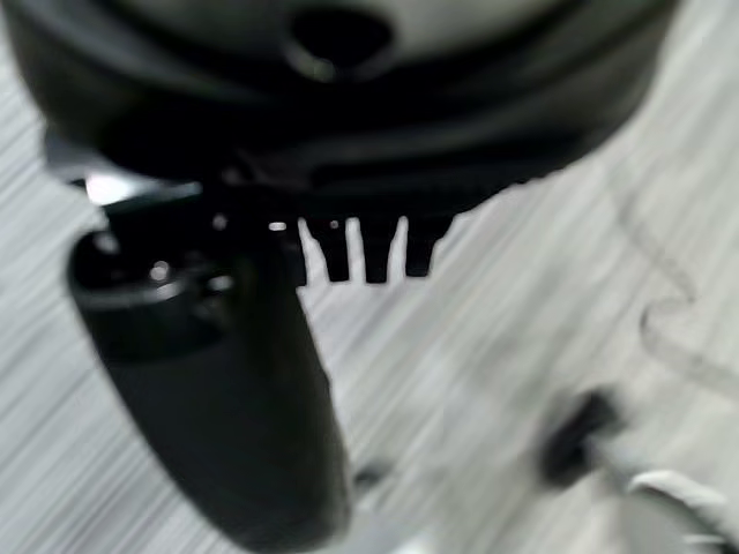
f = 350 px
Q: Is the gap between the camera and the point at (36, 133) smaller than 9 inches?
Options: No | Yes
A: No
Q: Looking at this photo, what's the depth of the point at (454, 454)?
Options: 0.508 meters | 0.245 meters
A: 0.508 meters
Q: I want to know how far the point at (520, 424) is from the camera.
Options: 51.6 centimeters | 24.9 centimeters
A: 51.6 centimeters
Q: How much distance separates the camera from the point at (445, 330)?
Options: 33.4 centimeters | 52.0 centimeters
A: 52.0 centimeters
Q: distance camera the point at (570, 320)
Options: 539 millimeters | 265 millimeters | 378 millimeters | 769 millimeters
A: 539 millimeters
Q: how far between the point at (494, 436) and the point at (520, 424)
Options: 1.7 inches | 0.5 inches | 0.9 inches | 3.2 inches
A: 1.7 inches
